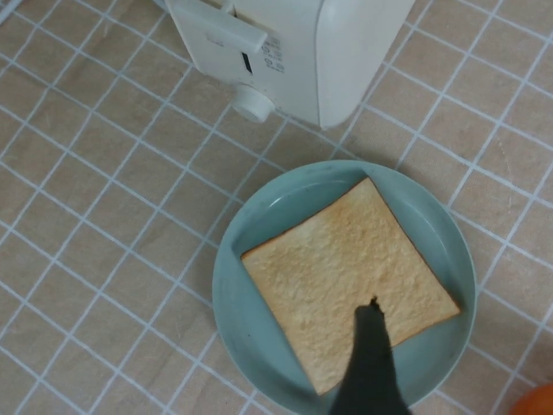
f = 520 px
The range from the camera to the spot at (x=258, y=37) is 28.3cm.
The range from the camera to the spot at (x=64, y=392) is 40.7cm.
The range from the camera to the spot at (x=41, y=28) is 49.6cm.
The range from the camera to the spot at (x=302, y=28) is 27.8cm.
